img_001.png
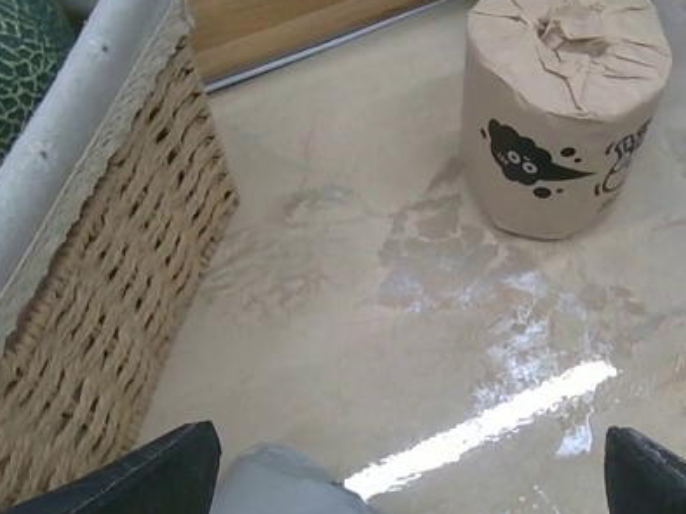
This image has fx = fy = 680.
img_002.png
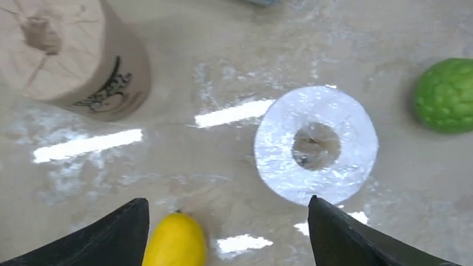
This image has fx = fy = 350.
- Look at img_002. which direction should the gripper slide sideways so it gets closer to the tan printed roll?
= left
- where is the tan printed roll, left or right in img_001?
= right
